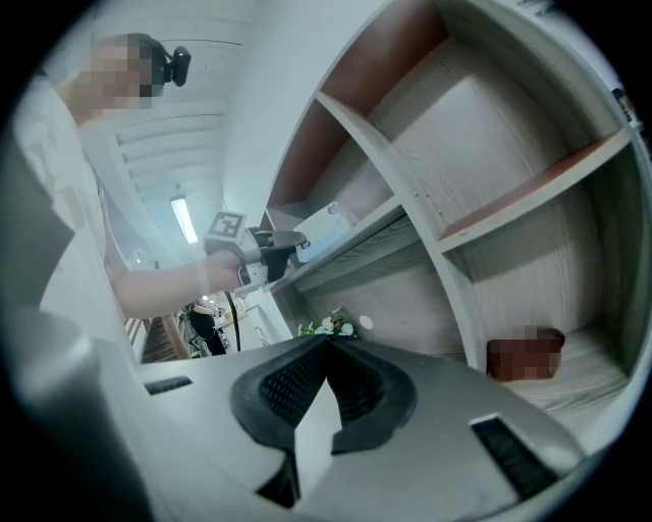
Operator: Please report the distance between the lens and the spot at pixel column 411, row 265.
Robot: 0.293 metres
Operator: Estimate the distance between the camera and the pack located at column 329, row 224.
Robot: 0.315 metres
